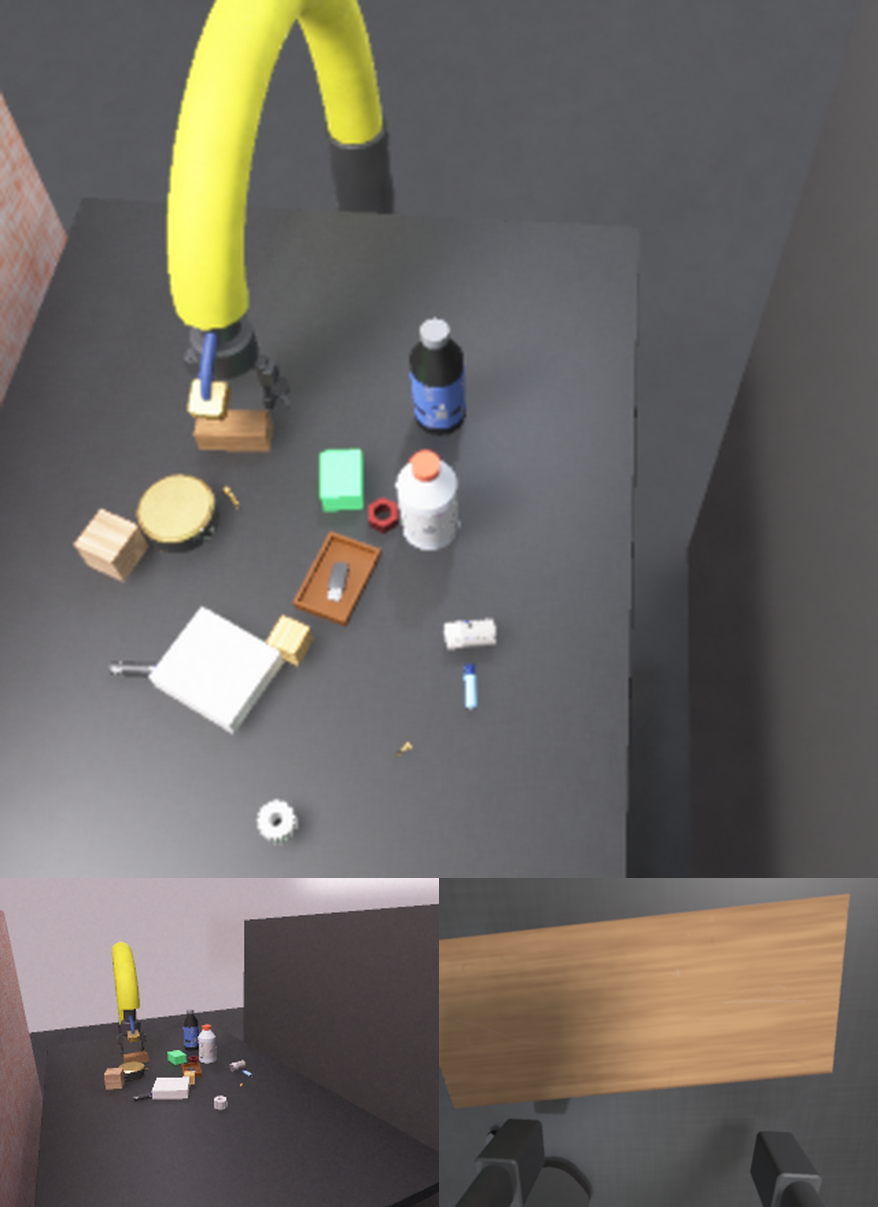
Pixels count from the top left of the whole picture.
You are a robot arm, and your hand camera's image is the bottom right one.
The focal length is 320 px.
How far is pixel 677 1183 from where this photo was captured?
11.9 cm

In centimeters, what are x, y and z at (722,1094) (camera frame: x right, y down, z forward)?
(2.1, 1.7, 10.7)

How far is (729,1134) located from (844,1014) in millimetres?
54

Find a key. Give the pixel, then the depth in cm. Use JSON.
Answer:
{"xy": [556, 1186], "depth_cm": 11.4}

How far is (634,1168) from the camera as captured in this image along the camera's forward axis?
11.6 cm

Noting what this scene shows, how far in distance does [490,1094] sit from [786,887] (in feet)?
0.295

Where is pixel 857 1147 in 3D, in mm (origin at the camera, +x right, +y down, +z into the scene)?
(71, 38, 115)

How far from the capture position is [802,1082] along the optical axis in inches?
4.17

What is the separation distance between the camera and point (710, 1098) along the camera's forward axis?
0.107 meters

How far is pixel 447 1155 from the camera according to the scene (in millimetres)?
112

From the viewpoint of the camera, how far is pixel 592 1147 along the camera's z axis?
0.112 meters

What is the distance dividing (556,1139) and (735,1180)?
0.222ft

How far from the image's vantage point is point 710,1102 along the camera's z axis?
0.107 meters

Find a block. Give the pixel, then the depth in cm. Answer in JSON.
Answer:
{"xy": [634, 1002], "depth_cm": 6.1}

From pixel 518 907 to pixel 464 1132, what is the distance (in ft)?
0.257

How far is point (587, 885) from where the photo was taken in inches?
3.31
